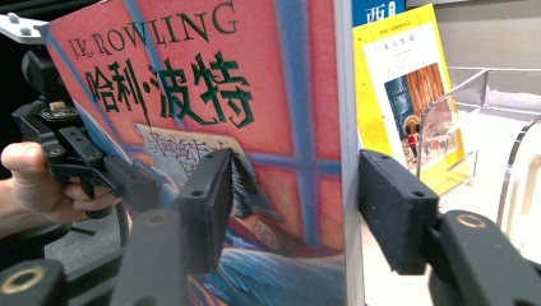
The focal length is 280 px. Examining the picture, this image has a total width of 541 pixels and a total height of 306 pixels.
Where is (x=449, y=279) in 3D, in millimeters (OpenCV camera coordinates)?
(41, 29, 63)

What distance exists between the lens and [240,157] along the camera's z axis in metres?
0.098

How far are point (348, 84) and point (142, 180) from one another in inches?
5.07

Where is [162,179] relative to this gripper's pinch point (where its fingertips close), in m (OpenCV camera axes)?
(-0.069, 0.008, 0.044)

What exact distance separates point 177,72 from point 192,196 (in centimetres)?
6.6

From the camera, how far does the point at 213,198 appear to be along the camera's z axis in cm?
7.3

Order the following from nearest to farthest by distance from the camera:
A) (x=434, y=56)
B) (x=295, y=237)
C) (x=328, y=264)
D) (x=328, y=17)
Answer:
1. (x=328, y=17)
2. (x=328, y=264)
3. (x=295, y=237)
4. (x=434, y=56)

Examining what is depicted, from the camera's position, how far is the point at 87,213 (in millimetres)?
244

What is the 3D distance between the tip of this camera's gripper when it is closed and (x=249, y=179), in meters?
0.020

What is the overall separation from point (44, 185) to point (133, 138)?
0.347 ft

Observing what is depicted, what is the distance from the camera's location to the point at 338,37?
67 mm

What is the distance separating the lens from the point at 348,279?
0.309 ft

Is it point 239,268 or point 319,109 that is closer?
point 319,109

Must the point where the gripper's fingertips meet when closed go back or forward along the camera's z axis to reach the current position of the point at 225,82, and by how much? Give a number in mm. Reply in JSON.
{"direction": "back", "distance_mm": 22}

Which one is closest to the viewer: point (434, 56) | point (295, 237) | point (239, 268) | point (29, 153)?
point (295, 237)

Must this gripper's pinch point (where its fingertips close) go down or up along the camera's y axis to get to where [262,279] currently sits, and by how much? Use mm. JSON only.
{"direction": "down", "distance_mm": 55}

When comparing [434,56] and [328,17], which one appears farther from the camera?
[434,56]

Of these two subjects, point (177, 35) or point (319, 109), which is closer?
point (319, 109)

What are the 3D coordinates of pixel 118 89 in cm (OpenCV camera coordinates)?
(-7.8, -3.2, 14.2)

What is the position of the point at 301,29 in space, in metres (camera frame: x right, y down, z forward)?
(0.008, -0.031, 0.070)

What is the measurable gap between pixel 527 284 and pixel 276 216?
8.0cm

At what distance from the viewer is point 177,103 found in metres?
0.123

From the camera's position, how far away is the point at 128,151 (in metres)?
0.165

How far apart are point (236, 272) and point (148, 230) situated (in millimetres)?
100

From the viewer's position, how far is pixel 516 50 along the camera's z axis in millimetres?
1187

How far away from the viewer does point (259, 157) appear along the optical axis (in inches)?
3.71
